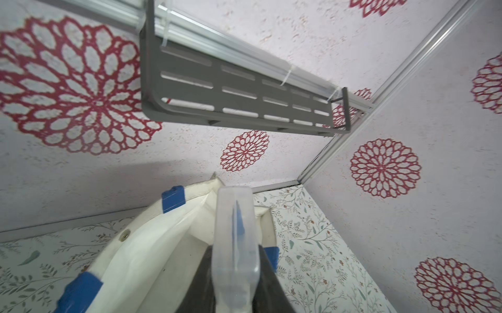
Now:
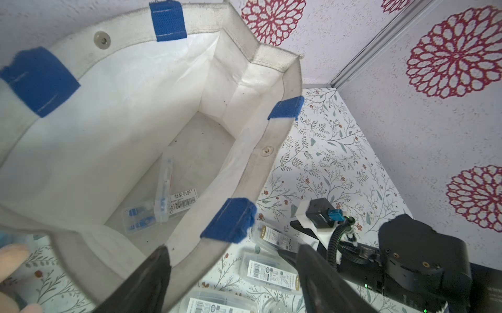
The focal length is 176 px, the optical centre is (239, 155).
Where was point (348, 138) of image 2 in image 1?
[321, 233]
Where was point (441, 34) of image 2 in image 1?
[366, 152]
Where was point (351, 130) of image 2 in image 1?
[322, 225]
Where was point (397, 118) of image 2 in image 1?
[356, 211]
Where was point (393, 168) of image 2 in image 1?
[366, 258]
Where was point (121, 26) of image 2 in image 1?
[140, 217]
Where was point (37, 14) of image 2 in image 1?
[57, 176]
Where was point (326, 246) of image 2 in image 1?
out of view
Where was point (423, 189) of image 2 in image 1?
[397, 280]
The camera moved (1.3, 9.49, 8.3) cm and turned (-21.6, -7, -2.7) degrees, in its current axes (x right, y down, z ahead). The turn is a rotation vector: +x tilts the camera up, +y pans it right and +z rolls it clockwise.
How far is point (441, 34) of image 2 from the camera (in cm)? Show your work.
In image 1: (366, 152)
Lens distortion: small, but non-square pixels can throw off triangulation
Depth by eye ≈ 50.2 cm
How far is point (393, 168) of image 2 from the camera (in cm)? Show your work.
In image 1: (366, 258)
Lens distortion: small, but non-square pixels can throw off triangulation
Depth by eye ≈ 65.7 cm
